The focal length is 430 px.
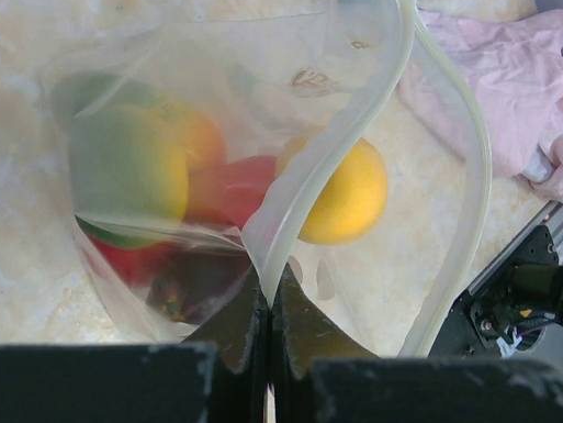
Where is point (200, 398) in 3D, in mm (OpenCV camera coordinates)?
(-6, 15, 34)

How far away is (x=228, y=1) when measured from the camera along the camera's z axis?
14.94 inches

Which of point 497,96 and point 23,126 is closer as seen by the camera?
point 23,126

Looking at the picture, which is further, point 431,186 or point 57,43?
point 431,186

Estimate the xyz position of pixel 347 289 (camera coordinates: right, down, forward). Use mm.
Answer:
(69, 81, 449)

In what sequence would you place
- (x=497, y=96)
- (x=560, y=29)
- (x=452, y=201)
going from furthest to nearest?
(x=560, y=29) > (x=452, y=201) > (x=497, y=96)

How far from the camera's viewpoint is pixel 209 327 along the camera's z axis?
0.289ft

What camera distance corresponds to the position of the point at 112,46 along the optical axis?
331 mm

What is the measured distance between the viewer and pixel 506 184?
0.584 metres

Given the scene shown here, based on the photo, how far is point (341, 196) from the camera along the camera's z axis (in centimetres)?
20.1

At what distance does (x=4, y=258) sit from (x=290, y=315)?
28.2 centimetres

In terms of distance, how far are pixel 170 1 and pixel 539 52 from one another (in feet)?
1.456

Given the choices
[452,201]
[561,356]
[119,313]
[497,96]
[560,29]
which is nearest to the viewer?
[119,313]

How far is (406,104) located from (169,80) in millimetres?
270

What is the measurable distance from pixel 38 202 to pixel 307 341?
29.1 centimetres

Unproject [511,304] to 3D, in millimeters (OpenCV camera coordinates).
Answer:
(305, 124, 570)

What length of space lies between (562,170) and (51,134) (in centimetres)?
58.8

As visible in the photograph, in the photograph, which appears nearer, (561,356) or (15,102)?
(15,102)

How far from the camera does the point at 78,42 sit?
31.8cm

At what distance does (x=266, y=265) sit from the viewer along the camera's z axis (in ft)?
0.405

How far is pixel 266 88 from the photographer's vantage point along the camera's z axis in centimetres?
39.5

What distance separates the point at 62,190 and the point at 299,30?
0.260m

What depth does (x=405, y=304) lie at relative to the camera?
0.491 metres
